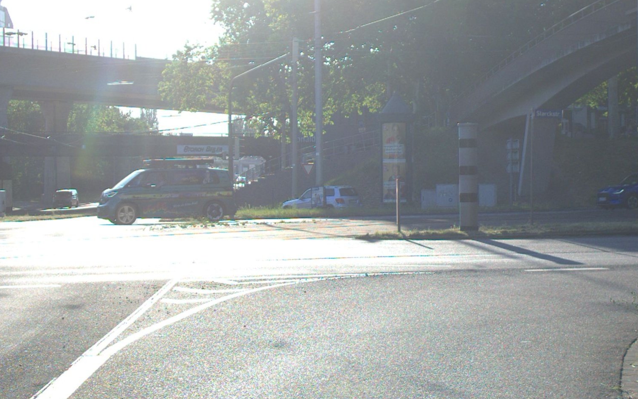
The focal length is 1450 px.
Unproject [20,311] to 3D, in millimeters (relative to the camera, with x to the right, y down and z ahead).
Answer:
(-3293, 1228, 16028)

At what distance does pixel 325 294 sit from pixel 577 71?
48.0 meters

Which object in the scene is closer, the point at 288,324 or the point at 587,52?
the point at 288,324

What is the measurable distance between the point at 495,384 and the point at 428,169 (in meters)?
65.7

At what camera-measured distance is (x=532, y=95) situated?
7232 centimetres

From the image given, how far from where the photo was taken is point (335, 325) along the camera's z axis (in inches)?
580

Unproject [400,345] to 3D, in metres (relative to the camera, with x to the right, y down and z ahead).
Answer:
(0.73, 1.30, 12.98)

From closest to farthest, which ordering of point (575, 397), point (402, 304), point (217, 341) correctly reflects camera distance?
point (575, 397) < point (217, 341) < point (402, 304)

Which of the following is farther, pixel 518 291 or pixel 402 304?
pixel 518 291

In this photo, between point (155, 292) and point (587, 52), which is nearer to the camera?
point (155, 292)

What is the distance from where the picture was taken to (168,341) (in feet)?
43.0

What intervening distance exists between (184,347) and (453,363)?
252 cm

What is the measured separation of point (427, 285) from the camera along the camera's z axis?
63.7 feet

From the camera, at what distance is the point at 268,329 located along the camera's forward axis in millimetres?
14292

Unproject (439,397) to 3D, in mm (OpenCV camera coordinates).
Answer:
(833, 1363, 10045)

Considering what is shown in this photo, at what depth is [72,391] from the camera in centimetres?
1017

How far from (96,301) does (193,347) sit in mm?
4778

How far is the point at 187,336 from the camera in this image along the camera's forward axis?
1345 cm

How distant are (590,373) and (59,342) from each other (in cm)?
483

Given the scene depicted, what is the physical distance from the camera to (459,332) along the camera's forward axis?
14.1 metres

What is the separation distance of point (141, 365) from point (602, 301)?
7719 mm

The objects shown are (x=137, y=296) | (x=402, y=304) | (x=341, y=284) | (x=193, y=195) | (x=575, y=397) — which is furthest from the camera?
(x=193, y=195)

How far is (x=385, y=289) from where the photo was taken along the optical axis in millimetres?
19009
